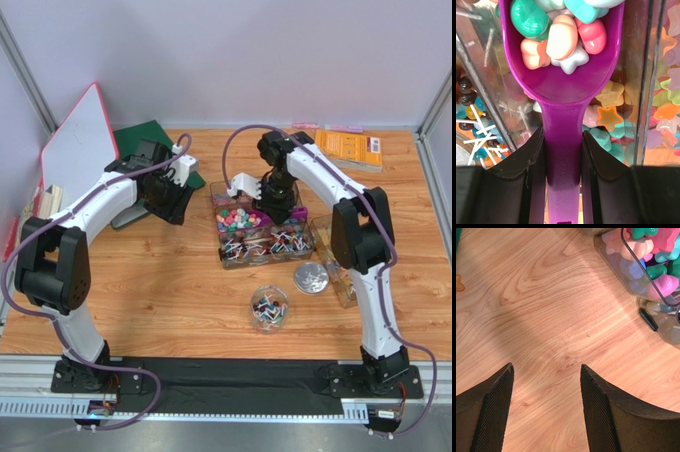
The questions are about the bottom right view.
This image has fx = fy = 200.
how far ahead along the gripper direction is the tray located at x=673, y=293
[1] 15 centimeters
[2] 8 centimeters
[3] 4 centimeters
2
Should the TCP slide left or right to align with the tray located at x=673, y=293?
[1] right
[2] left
1
